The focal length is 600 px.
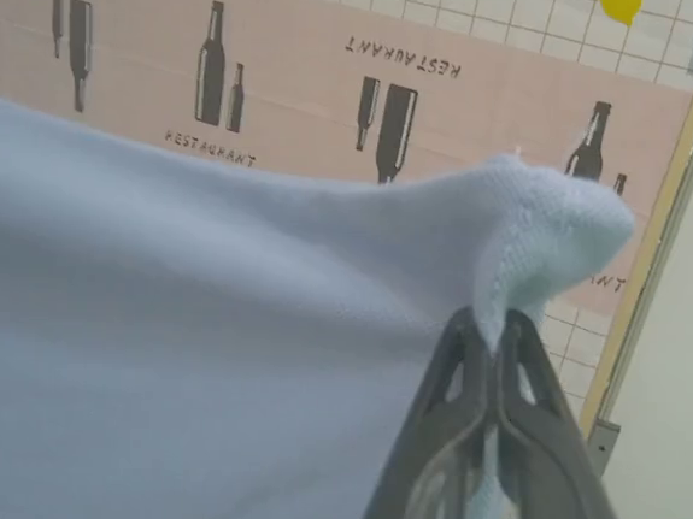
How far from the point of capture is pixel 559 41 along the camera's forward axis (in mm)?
745

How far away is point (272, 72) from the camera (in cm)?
93.1

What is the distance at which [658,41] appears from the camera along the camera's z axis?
69.3 centimetres

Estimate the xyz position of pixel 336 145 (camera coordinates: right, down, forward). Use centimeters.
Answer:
(-1.0, -16.9, 91.2)

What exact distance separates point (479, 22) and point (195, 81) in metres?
0.455

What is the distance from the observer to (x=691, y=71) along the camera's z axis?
0.688 meters

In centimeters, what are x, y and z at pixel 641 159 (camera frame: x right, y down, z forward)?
(38.8, -13.3, 73.0)

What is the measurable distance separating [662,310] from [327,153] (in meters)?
0.574

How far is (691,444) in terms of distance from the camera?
88.3 centimetres

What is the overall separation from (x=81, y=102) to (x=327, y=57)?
17.91 inches

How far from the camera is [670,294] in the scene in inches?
33.45

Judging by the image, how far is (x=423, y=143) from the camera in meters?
0.852

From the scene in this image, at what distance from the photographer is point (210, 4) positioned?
95.2cm

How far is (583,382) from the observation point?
0.786 metres

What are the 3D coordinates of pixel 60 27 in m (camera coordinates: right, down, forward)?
(-0.456, -0.379, 1.080)

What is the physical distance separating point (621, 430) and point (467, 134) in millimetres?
562

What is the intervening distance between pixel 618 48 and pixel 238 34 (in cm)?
55.5
